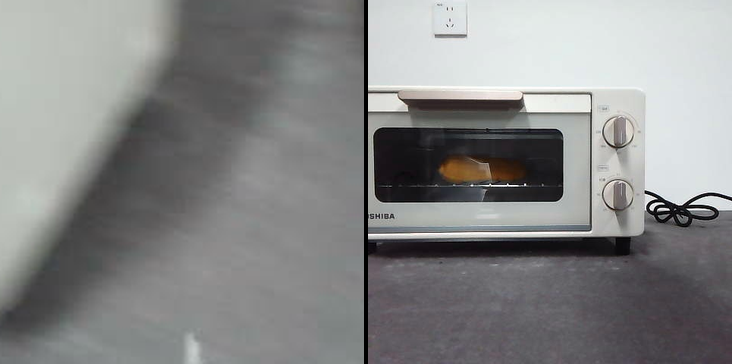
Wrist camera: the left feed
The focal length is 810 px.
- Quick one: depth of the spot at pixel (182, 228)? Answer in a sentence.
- The camera sees the spot at pixel (182, 228) at a depth of 0.396 m.
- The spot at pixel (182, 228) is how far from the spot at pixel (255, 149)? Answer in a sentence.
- The actual distance between the spot at pixel (255, 149) and the spot at pixel (182, 228) is close to 0.073 m.
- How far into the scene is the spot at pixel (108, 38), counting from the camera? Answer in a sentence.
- Seen from the camera, the spot at pixel (108, 38) lies at a depth of 0.351 m.
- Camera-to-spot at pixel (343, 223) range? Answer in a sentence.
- The spot at pixel (343, 223) has a depth from the camera of 0.403 m.
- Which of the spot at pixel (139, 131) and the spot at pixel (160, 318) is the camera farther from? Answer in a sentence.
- In terms of distance to the camera, between the spot at pixel (139, 131) and the spot at pixel (160, 318) the larger belongs to the spot at pixel (139, 131).
